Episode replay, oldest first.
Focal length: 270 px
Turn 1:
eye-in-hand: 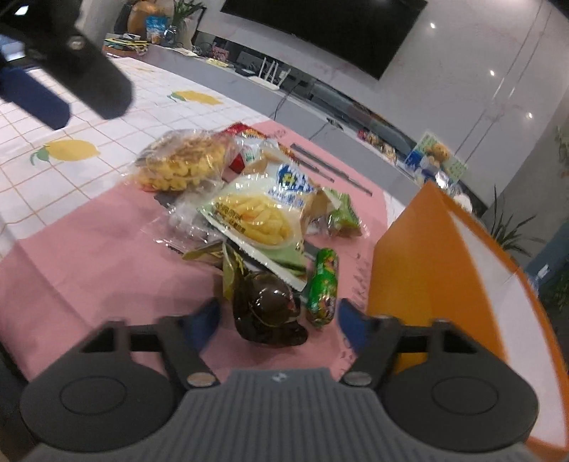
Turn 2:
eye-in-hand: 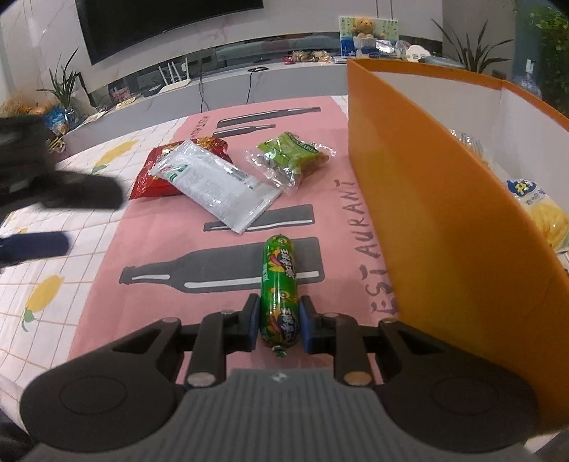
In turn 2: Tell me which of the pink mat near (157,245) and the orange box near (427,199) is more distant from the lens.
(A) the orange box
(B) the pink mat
(B) the pink mat
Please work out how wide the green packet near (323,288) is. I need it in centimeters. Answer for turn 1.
2.2 centimeters
